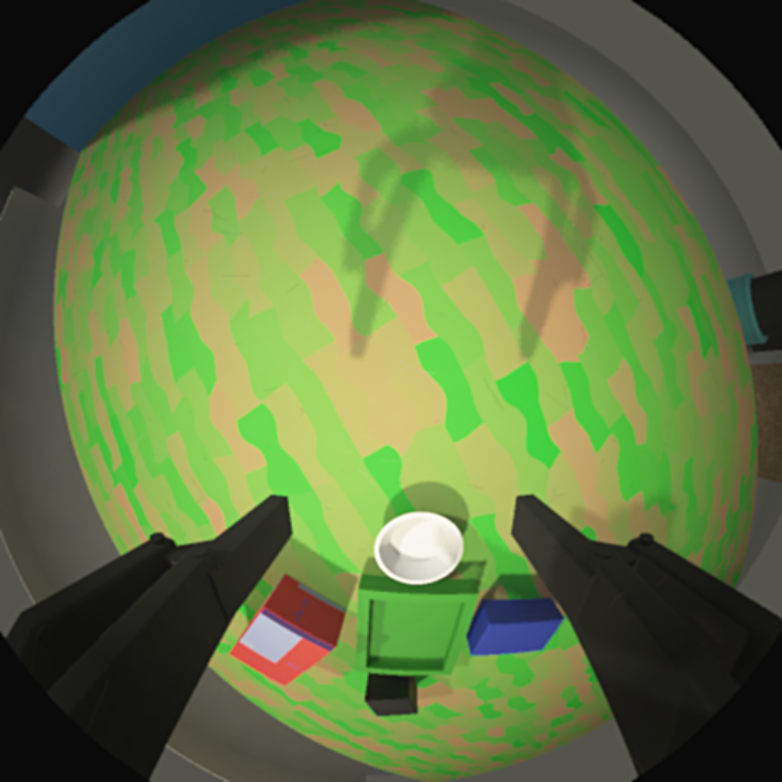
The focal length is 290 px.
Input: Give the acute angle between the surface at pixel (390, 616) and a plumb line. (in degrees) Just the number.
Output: 90
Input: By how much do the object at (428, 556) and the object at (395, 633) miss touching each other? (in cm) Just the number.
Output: 0.7
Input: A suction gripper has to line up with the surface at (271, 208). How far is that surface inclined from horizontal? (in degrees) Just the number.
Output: 0
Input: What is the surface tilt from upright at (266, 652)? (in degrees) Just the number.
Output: 90
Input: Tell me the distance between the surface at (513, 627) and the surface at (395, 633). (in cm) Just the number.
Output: 8.3
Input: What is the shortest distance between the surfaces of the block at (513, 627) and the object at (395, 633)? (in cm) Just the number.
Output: 0.5
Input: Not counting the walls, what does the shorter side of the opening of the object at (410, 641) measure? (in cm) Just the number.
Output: 6.1
